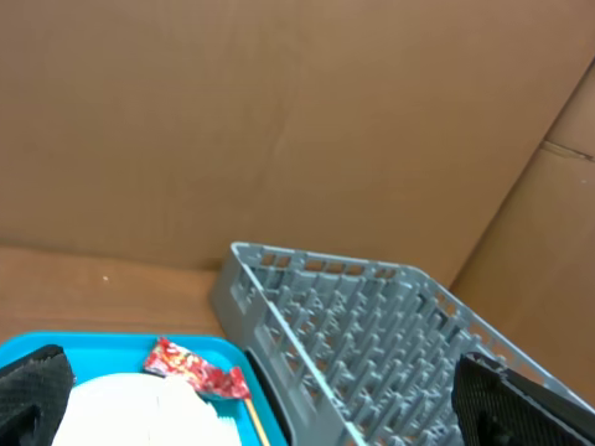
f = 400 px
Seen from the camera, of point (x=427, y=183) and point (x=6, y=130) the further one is point (x=427, y=183).
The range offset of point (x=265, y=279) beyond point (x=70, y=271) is 136 mm.
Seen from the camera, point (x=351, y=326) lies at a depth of 741 mm.
